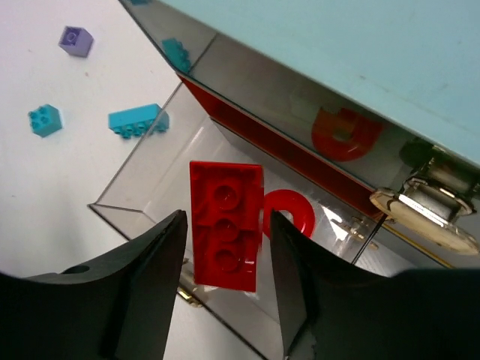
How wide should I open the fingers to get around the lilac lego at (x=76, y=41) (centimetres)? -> 4.2 centimetres
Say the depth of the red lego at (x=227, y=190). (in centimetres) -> Its depth is about 13.7 centimetres.
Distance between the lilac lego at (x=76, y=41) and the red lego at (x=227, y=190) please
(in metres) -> That's roughly 0.403 metres.
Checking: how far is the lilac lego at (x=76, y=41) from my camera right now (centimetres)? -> About 40.5 centimetres from the camera.
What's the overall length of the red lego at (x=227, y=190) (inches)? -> 2.3 inches or so.
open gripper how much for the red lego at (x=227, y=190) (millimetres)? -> It measures about 32 millimetres.
